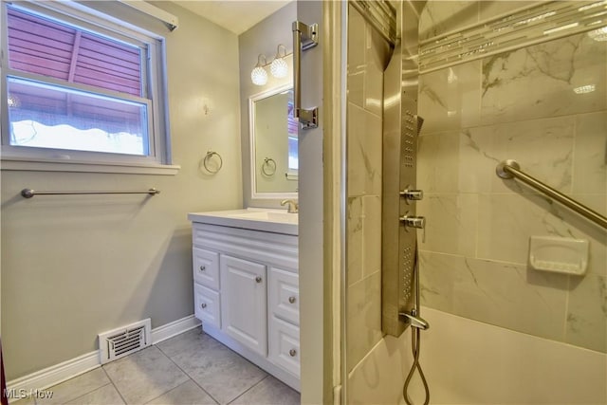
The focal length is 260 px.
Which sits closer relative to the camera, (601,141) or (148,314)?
(601,141)

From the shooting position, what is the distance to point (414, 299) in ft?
3.40

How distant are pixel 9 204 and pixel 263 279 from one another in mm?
1318

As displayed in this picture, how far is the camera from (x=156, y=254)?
1.80 m

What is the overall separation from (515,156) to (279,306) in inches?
47.6

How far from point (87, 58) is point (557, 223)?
2547 millimetres

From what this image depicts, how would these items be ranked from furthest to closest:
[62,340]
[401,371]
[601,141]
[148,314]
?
[148,314], [62,340], [401,371], [601,141]

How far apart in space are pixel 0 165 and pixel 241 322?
1.43m

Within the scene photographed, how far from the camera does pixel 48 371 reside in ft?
4.53

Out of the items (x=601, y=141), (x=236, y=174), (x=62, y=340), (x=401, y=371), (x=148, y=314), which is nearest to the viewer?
(x=601, y=141)

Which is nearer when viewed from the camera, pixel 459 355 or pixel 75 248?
pixel 459 355

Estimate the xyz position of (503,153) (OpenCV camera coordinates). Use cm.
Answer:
(80, -20, 102)

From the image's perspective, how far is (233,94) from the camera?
7.18 ft

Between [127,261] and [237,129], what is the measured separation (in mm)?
1301

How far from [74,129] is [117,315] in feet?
3.82

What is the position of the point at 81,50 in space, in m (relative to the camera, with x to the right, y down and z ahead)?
(-1.36, -0.93, 1.56)

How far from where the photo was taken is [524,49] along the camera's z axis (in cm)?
96

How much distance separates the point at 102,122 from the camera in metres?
1.62

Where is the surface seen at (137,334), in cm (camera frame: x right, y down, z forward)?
(-109, 87, 169)

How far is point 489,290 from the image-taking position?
3.52ft

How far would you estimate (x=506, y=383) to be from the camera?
1034 mm

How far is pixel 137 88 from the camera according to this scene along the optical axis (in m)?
1.79

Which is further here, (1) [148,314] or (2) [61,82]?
(1) [148,314]
